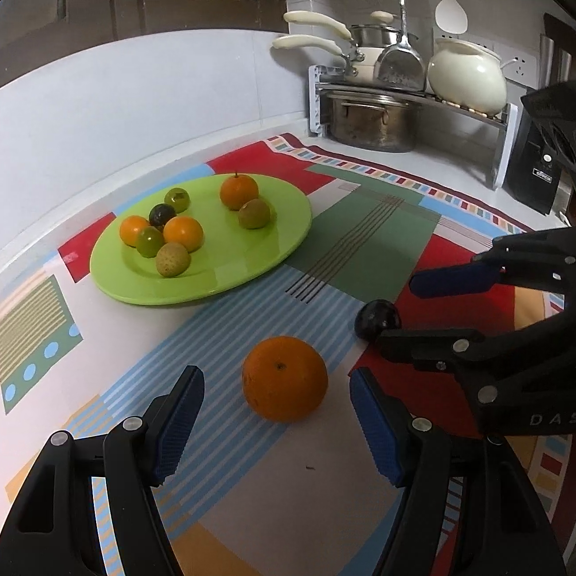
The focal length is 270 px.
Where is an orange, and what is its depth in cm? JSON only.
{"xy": [286, 379], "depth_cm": 11.4}
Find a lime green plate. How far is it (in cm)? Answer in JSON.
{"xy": [234, 254], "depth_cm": 22.3}
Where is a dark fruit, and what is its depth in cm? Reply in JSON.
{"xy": [377, 317], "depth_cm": 14.8}
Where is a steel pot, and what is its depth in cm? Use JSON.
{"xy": [364, 121], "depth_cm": 40.6}
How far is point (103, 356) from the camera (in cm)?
16.5
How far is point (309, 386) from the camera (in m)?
0.115
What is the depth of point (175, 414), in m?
0.082
